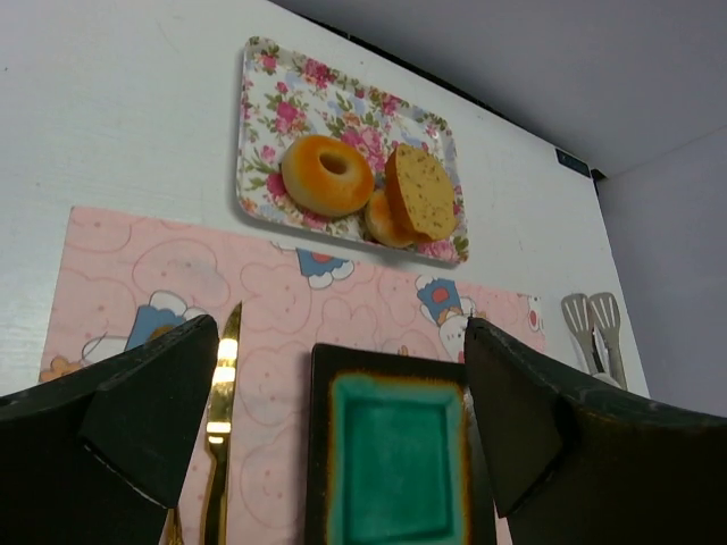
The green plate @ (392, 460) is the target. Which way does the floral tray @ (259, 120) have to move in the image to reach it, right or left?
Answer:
right
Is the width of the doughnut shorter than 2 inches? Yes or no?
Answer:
no
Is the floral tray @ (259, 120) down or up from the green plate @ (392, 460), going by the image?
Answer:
up
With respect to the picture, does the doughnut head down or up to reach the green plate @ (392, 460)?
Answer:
down
